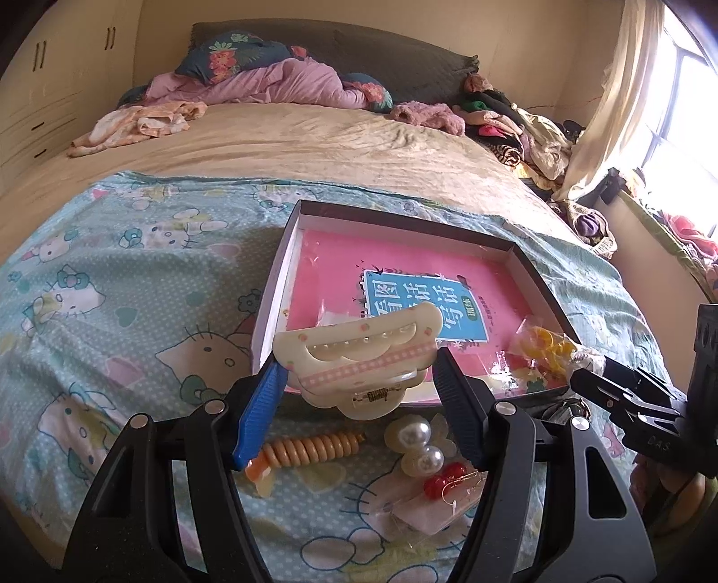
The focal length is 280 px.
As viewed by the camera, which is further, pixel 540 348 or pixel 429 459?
pixel 540 348

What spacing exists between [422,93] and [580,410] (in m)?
2.018

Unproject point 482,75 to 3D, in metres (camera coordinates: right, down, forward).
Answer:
(0.954, -1.630, 1.516)

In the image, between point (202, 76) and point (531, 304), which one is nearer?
point (531, 304)

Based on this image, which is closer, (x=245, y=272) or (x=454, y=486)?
(x=454, y=486)

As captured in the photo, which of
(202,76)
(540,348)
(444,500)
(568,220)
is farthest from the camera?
(568,220)

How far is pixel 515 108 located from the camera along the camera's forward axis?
57.36 inches

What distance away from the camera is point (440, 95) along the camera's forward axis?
156.5 cm

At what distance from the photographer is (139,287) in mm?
202

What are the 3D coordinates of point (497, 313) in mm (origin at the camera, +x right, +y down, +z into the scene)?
(151, 29, 273)

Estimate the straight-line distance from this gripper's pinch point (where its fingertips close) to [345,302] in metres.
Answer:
0.116

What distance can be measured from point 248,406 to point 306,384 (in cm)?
3.1

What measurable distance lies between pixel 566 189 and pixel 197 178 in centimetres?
187.9

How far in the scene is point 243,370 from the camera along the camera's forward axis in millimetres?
179

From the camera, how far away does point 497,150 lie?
1344 millimetres

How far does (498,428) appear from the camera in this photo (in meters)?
0.066

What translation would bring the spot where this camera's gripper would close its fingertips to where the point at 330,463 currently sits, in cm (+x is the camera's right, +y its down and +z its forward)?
(-1.8, 7.6, 1.7)

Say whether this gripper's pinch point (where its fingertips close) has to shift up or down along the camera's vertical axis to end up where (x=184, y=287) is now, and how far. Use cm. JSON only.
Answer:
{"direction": "up", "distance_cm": 3.4}

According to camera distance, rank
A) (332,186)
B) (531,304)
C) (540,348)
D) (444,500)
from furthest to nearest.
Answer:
(332,186) → (531,304) → (540,348) → (444,500)

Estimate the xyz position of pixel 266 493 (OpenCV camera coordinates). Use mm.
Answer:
(-53, 119, 119)

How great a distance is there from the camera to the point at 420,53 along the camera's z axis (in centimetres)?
138.0

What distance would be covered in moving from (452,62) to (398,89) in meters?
0.493

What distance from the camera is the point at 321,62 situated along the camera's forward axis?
54.29 inches

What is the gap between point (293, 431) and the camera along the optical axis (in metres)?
0.155

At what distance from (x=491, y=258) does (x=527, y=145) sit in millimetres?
1562

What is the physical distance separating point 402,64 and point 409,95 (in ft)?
0.813

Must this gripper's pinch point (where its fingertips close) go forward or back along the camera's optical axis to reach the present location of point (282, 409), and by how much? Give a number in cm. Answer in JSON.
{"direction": "forward", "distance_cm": 2.5}
